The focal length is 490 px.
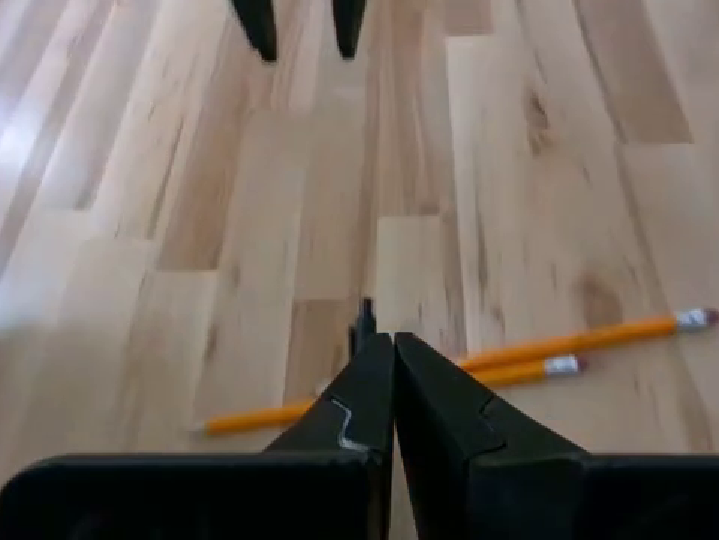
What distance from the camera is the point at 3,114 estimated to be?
0.352 metres

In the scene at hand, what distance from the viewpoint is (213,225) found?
28.3 centimetres

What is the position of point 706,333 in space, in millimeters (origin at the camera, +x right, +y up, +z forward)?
(160, -29, 222)

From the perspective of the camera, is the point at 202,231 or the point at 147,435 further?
the point at 202,231

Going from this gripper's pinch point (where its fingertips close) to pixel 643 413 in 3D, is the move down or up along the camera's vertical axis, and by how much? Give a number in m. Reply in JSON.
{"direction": "down", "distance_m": 0.042}

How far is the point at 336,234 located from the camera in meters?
0.270

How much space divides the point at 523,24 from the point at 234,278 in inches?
10.16

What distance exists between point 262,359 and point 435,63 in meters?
0.223

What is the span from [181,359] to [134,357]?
2.7cm

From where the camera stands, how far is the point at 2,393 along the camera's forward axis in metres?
0.249

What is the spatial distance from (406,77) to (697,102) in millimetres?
174

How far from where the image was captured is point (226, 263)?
10.65 inches

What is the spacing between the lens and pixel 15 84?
367 millimetres

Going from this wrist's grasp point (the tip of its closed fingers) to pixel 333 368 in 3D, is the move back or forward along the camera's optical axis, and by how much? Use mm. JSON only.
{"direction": "forward", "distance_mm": 126}

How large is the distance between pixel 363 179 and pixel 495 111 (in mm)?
93

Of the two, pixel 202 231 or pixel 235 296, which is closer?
pixel 235 296

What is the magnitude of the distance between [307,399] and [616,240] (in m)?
0.175

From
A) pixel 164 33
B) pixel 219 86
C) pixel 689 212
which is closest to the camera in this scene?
pixel 689 212

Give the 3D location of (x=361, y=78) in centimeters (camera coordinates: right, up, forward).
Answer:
(0.1, 12.8, 32.5)

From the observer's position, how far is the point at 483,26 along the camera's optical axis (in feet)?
1.097

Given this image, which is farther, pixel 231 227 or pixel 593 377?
pixel 231 227

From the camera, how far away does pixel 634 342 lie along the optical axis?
224mm

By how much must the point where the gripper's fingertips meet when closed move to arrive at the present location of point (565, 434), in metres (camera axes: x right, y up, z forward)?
(0.080, -0.051, 0.100)

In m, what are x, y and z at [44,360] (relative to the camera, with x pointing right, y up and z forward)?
(-0.168, -0.048, 0.255)

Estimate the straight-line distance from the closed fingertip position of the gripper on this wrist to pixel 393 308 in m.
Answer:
0.137

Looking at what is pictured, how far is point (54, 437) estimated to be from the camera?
0.770ft

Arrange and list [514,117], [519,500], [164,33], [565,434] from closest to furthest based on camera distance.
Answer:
[519,500], [565,434], [514,117], [164,33]
